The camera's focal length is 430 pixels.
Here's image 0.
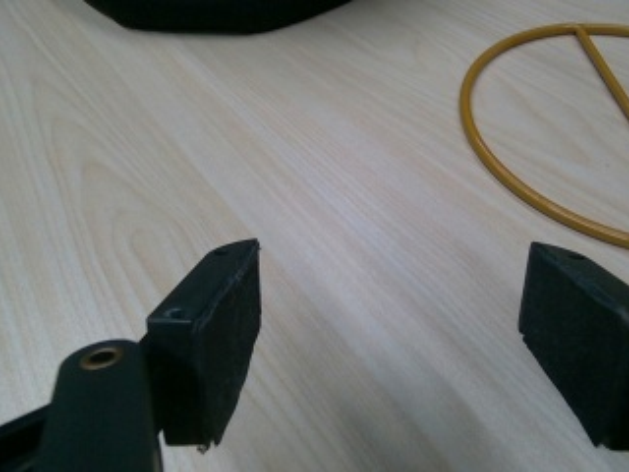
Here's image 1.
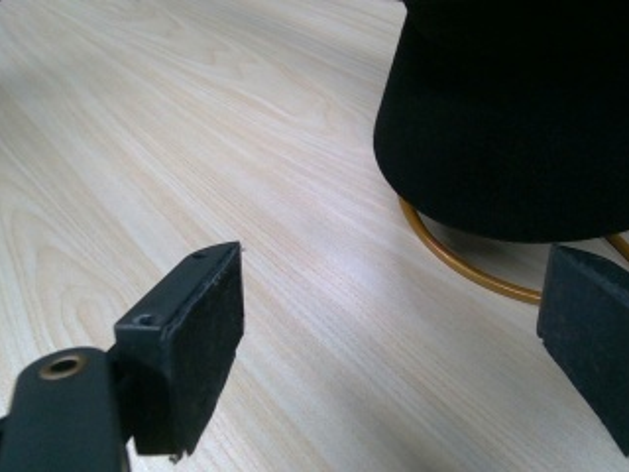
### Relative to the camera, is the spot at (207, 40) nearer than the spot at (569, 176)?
No.

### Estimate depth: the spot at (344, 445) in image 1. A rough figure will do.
15 centimetres.

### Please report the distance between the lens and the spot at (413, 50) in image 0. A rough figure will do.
24 centimetres.

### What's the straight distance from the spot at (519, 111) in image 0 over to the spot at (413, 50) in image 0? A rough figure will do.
7 centimetres.

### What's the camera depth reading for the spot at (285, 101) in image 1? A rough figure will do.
29 centimetres.

